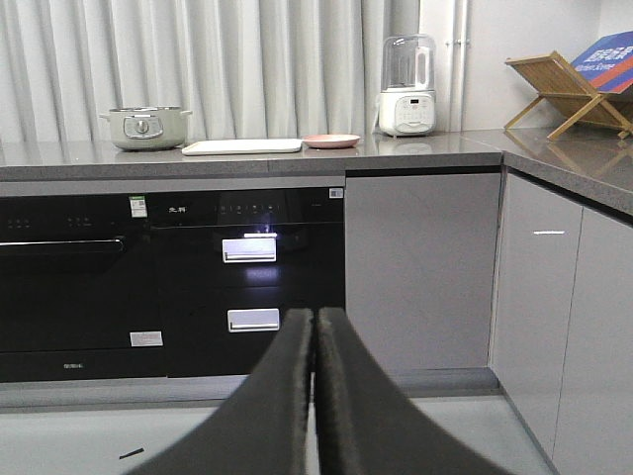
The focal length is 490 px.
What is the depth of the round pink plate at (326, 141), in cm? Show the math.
True size ≈ 18.8 cm
Edge pixels: (303, 141), (359, 141)
Apparent size = 359 − 303 = 56 px
Distance from the camera = focal length × true size ÷ apparent size = 490 × 18.8 ÷ 56 = 164.5 cm
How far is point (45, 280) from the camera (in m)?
1.519
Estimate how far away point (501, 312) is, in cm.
146.3
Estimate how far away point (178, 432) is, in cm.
151.4
